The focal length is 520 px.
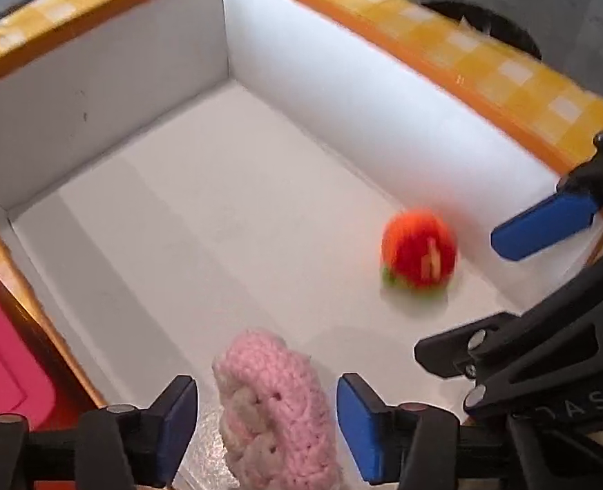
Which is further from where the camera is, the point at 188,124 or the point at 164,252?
the point at 188,124

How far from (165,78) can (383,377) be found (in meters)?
0.24

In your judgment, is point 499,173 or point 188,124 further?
point 188,124

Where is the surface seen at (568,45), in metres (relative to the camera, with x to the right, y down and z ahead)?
(0.707, -0.525, 1.158)

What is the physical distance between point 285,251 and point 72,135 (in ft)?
0.52

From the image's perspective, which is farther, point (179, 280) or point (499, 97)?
point (499, 97)

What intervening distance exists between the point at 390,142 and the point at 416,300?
95 millimetres

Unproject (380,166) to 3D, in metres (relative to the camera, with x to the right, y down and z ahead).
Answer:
(0.050, -0.050, 0.323)

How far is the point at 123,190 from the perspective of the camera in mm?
318

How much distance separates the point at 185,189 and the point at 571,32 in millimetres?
1323

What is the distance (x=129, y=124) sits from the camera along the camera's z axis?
33.9cm

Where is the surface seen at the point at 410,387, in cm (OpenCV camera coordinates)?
(5.7, 7.3, 25.8)

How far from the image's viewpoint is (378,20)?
0.43 metres

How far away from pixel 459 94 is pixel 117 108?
0.22 meters

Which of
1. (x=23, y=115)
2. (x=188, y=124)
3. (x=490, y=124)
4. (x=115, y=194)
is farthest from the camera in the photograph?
(x=188, y=124)

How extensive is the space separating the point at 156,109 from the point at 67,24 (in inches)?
4.10

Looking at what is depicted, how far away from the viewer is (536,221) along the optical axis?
206 millimetres

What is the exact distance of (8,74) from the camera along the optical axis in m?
0.24

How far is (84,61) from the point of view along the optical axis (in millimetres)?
278

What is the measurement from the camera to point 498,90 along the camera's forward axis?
0.39 metres

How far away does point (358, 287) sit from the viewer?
28.7 centimetres

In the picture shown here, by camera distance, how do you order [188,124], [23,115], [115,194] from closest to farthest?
[23,115] → [115,194] → [188,124]

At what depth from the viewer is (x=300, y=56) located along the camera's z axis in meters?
0.32
